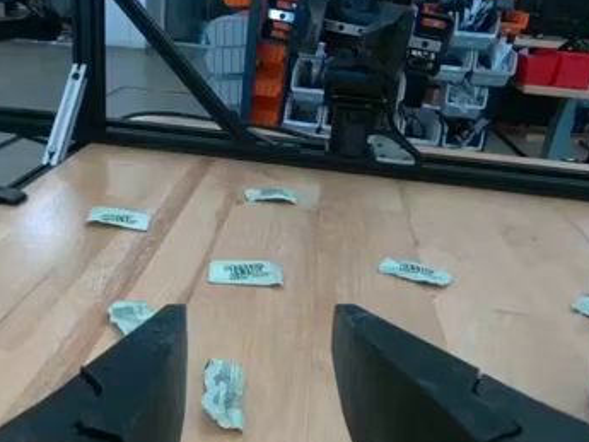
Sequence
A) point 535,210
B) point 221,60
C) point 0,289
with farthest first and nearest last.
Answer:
point 221,60 → point 535,210 → point 0,289

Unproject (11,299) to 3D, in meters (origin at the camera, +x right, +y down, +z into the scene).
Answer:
(-0.209, 0.058, 0.378)

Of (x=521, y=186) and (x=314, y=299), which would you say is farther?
(x=521, y=186)

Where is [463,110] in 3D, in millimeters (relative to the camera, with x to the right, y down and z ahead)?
(613, -412, 2188)

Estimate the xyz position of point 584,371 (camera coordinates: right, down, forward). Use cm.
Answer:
(19.2, 10.2, 40.5)

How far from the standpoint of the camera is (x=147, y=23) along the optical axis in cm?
69.9

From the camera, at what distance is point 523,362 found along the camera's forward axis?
0.404 metres

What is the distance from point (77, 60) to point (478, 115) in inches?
70.75

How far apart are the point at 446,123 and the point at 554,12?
2.272m

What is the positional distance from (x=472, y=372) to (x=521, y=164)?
0.780 meters

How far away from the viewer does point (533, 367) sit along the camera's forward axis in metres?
0.400

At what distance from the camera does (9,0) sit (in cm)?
79.0

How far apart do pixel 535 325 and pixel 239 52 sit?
245.3 centimetres

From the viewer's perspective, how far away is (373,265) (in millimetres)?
512

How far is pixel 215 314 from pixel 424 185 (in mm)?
421

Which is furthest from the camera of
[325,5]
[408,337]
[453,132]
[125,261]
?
[453,132]

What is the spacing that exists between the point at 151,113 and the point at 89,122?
183mm

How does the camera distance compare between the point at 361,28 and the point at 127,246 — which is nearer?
the point at 127,246

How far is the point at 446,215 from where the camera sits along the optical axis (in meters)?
0.648

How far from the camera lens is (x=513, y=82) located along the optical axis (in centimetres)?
217.8

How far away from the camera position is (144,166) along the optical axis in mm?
686

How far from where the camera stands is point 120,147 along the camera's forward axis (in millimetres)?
752

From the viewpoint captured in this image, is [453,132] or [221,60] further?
[221,60]
